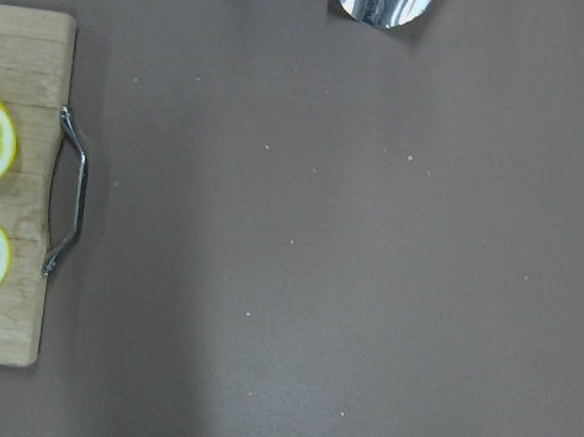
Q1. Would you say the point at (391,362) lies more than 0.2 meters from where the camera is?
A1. Yes

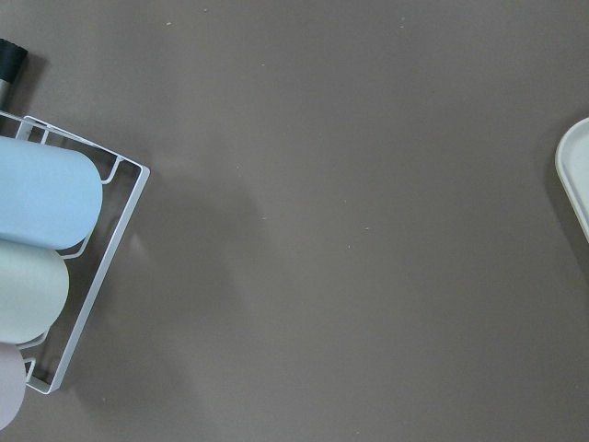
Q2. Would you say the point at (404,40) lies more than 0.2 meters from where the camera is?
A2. Yes

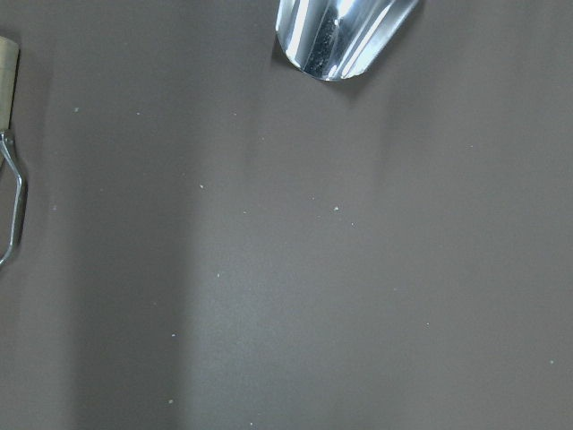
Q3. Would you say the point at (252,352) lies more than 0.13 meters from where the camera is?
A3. Yes

